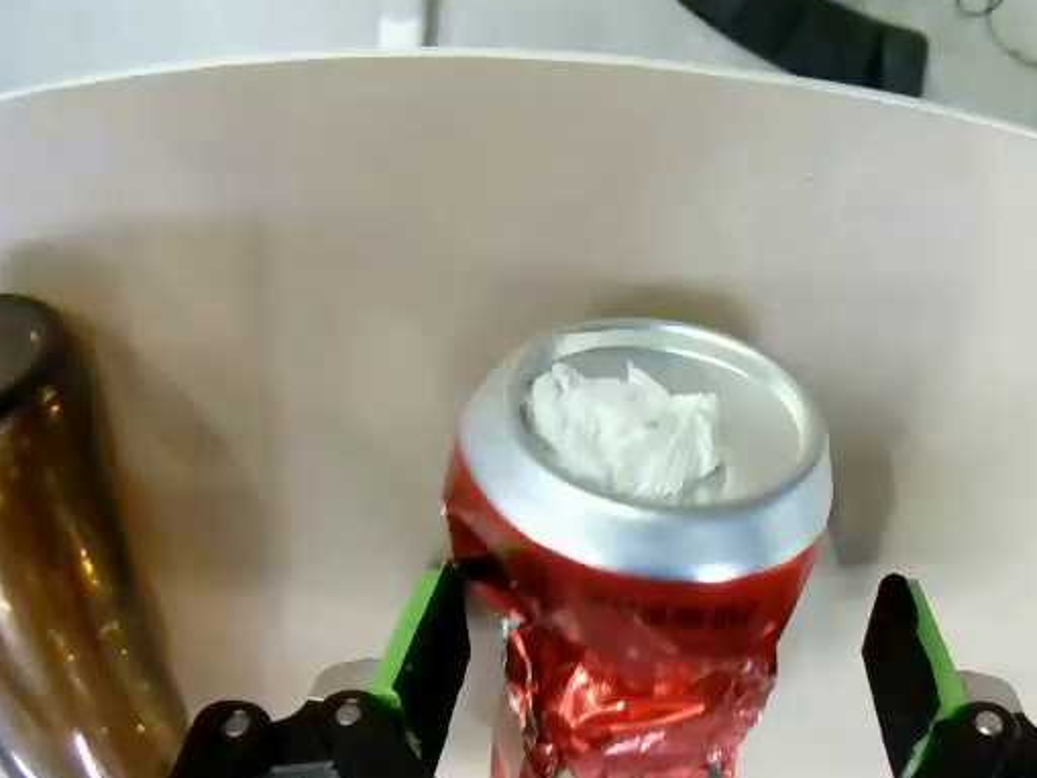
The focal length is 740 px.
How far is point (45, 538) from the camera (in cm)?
10.0
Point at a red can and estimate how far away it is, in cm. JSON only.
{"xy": [646, 609], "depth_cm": 10.0}
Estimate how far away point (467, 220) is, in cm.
11.1
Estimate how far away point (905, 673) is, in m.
0.12
